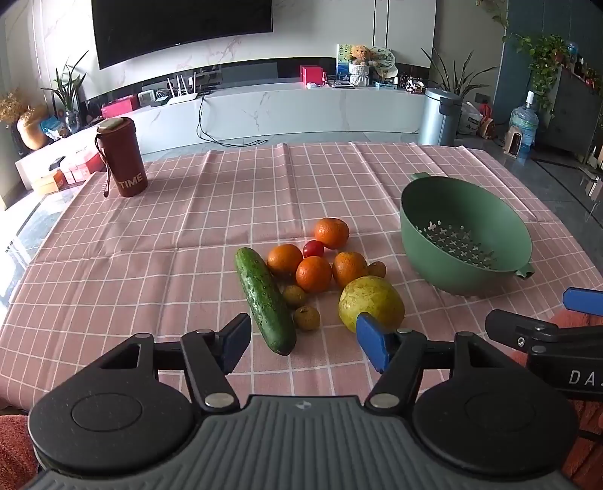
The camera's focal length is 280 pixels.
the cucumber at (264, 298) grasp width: 35 mm
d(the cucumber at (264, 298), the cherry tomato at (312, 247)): 106 mm
